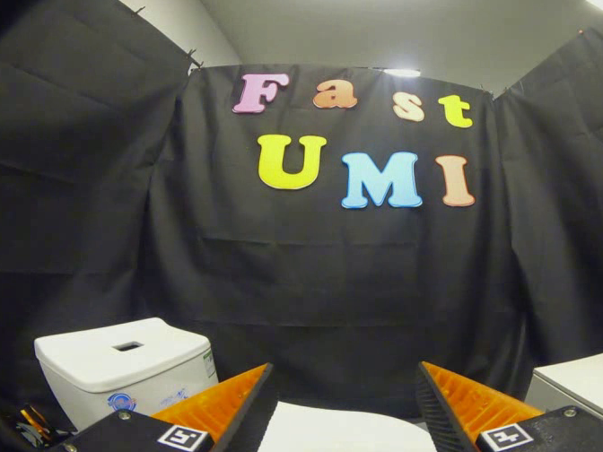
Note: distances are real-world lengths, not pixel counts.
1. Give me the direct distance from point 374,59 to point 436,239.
230.4 centimetres
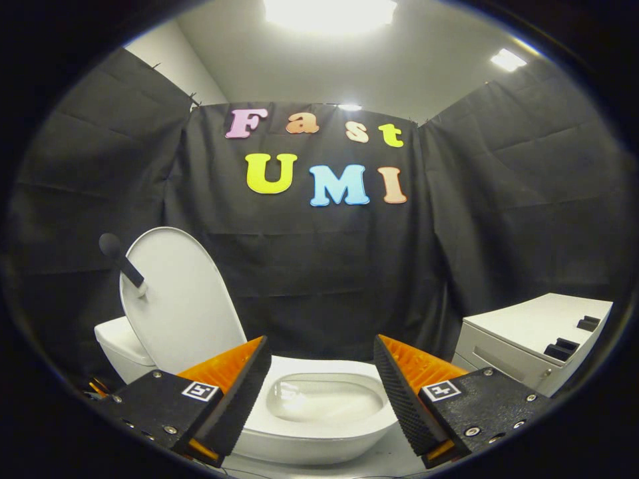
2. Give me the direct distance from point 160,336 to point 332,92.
296.2 centimetres
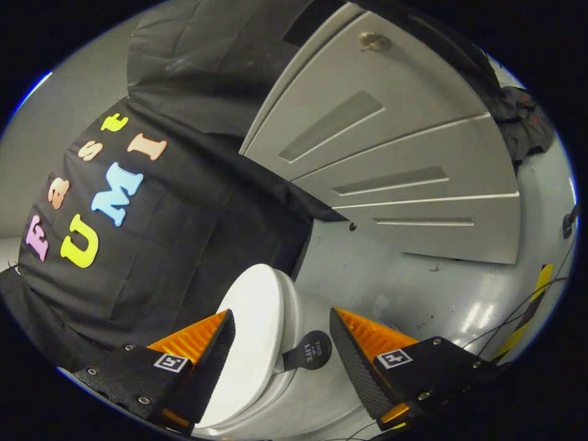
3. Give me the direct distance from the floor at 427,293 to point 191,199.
108.2 centimetres
